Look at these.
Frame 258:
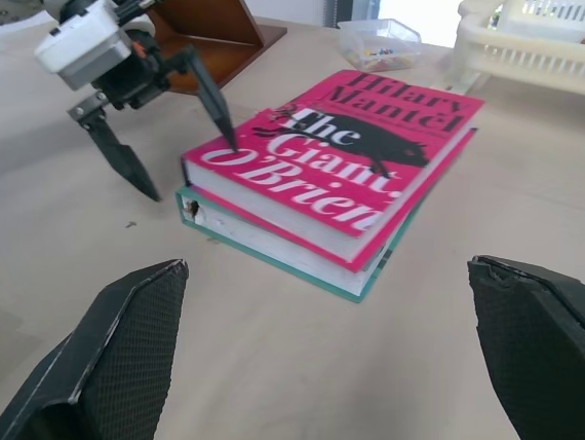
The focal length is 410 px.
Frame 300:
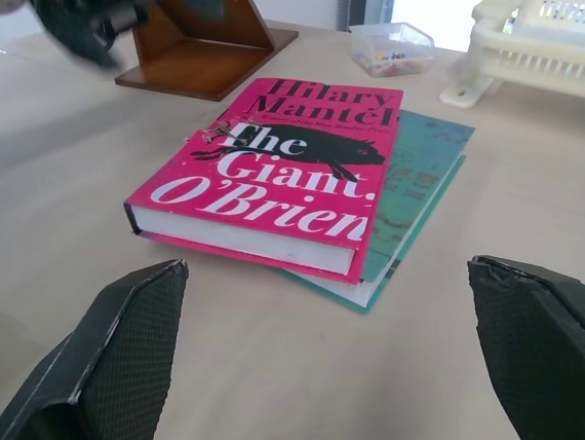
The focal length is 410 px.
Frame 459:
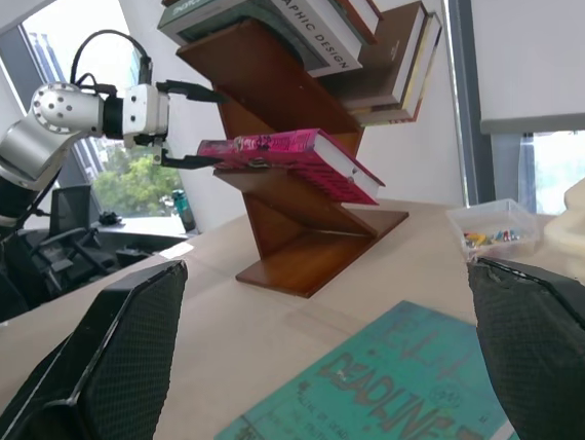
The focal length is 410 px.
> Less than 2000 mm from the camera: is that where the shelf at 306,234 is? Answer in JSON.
{"result": true}
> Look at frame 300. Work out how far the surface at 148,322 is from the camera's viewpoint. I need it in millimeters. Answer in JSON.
{"result_mm": 77}
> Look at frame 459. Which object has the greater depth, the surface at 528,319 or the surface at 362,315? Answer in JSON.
{"result": "surface at 362,315"}
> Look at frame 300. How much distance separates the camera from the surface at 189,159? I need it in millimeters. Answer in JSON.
{"result_mm": 305}
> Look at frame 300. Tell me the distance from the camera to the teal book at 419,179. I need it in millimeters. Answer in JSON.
{"result_mm": 324}
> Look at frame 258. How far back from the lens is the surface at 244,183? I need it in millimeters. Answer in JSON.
{"result_mm": 278}
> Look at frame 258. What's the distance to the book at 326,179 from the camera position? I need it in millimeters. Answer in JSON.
{"result_mm": 282}
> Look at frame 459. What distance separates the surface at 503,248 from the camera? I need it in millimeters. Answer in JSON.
{"result_mm": 499}
